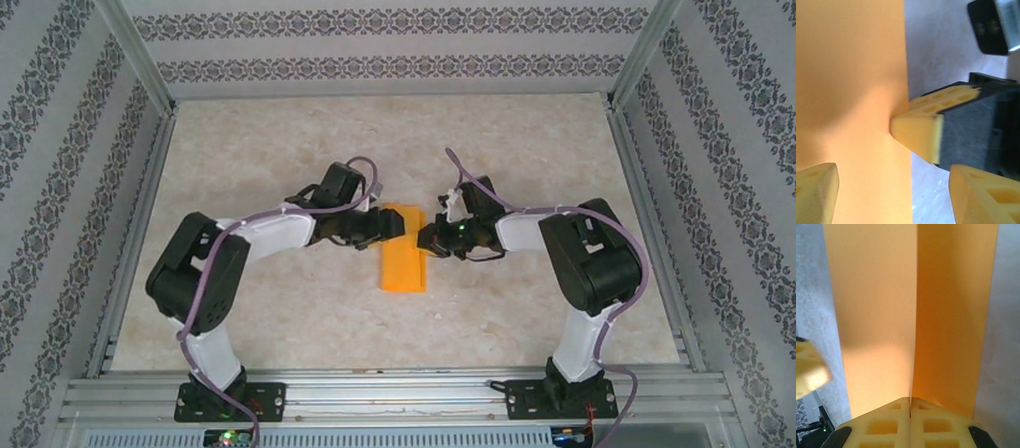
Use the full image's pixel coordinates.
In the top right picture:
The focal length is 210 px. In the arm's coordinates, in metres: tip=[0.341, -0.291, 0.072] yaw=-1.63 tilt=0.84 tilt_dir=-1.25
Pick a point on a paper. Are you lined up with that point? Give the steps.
Paper: at (832, 63)
Where the gripper would land if it went straight down: (832, 142)
Gap right in the picture ≈ 0.002 m
Gap up in the picture ≈ 0.048 m
Picture right, in the arm's axes = (cos(yaw), sin(yaw)) = (cos(-1.63), sin(-1.63)) = (-0.059, -0.998)
Picture up, in the arm's axes = (-sin(yaw), cos(yaw)) = (0.998, -0.059)
Move = gap right * picture right + gap up * picture up = 0.002 * (-0.059, -0.998) + 0.048 * (0.998, -0.059) = (0.048, -0.005) m
Goal = tip + move = (0.341, -0.291) + (0.048, -0.005) = (0.389, -0.296) m
Length of the move = sqrt(0.048^2 + (-0.005)^2) = 0.048 m
Lined up (within 0.02 m)? 0.048 >= 0.02, so no
